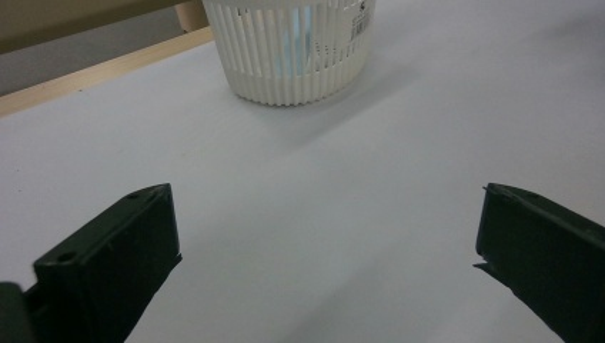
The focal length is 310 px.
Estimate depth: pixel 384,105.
10.9 in
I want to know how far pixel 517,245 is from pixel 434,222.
4.6 in
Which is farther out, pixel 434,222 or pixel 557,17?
pixel 557,17
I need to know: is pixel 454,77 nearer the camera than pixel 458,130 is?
no
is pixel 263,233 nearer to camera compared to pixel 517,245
no
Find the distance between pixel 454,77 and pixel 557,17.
8.4 in
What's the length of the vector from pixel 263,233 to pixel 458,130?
7.0 in
